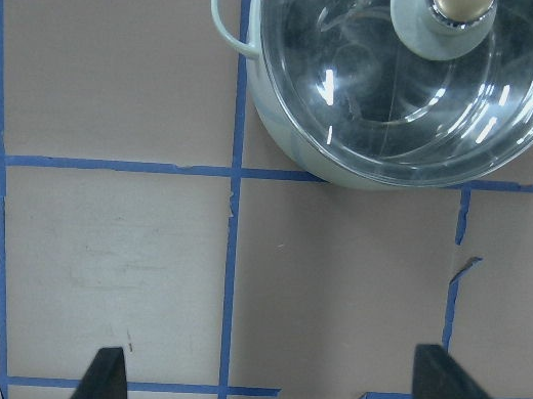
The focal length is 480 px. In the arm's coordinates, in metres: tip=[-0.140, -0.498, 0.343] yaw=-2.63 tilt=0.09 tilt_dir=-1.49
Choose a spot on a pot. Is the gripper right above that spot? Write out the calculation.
Pot: at (359, 178)
Going straight down, the gripper lands at: (240, 240)
Gap right in the image ≈ 0.089 m
Gap up in the image ≈ 0.060 m
Image right, in the arm's axes = (cos(yaw), sin(yaw)) = (cos(-2.63), sin(-2.63)) = (-0.872, -0.490)
Image up, in the arm's axes = (-sin(yaw), cos(yaw)) = (0.490, -0.872)
Move = gap right × image right + gap up × image up = 0.089 × (-0.872, -0.490) + 0.060 × (0.490, -0.872) = (-0.048, -0.096) m
Goal = tip + move = (-0.140, -0.498) + (-0.048, -0.096) = (-0.188, -0.594) m
Distance to move = √((-0.048)² + (-0.096)²) = 0.107 m
Lined up (within 0.02 m)? 0.107 ≥ 0.02, so no
